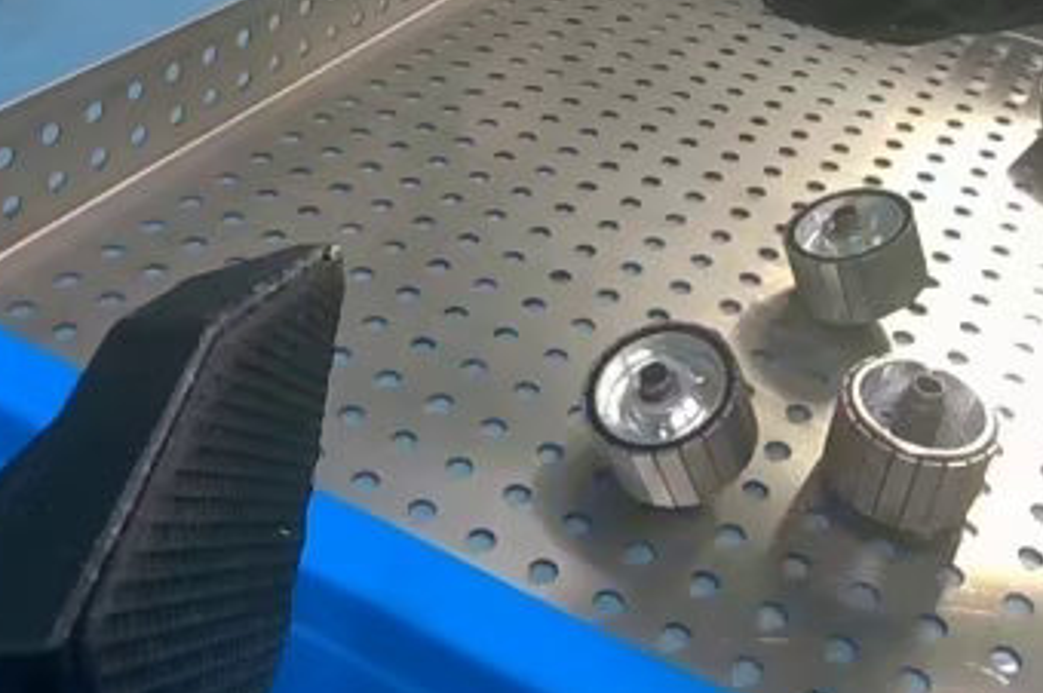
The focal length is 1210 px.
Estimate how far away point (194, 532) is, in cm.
7.1
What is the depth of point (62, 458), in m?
0.068
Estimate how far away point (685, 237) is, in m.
0.367
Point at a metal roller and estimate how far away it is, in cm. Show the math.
Location: (670, 409)
Edges: (635, 333), (709, 494)
Size in pixels = √((709 - 635)² + (494 - 333)²) = 177 px
Physical size ≈ 4.1 cm
Depth = focal length × physical size / size in pixels = 1210 × 4.1 / 177 = 28.0 cm
